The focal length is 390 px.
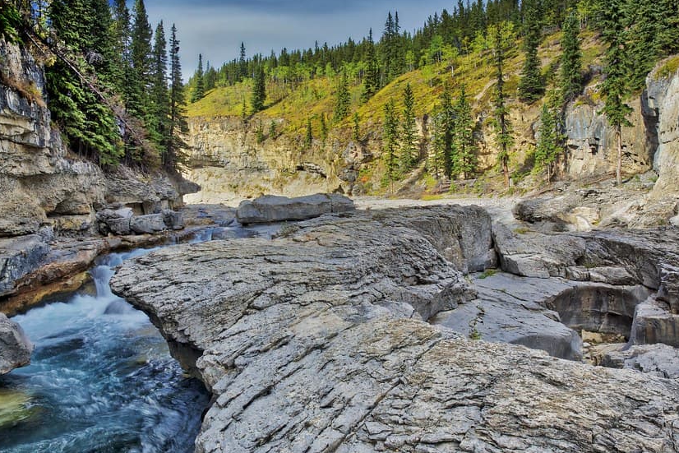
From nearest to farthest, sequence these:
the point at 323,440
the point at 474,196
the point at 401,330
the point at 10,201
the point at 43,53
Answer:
the point at 323,440 → the point at 401,330 → the point at 10,201 → the point at 43,53 → the point at 474,196

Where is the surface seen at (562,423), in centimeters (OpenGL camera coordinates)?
(209, -185, -358)

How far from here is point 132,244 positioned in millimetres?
20298

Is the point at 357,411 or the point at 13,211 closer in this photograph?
the point at 357,411

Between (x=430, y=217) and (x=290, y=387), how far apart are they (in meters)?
9.42

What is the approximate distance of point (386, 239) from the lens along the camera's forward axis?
10115 millimetres

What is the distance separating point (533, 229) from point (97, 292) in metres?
26.8

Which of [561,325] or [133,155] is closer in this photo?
[561,325]

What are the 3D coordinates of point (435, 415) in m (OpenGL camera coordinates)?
(1.00, -1.97, -4.00)

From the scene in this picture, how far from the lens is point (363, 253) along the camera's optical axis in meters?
9.14

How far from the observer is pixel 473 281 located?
13293mm

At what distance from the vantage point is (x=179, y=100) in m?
46.6

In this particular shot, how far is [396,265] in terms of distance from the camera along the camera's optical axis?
9.30 metres

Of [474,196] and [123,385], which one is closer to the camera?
[123,385]

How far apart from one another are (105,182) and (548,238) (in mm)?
25167

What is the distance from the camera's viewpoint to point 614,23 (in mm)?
35766

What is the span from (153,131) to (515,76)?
57143 mm

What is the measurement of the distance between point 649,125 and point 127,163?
44.5m

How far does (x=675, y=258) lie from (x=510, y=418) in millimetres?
13455

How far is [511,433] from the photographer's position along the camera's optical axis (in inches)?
143

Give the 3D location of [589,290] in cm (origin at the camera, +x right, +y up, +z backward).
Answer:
(867, -223, -1333)

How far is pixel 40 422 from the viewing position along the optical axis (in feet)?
23.8

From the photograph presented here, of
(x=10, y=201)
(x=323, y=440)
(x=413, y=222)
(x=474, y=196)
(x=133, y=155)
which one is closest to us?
(x=323, y=440)
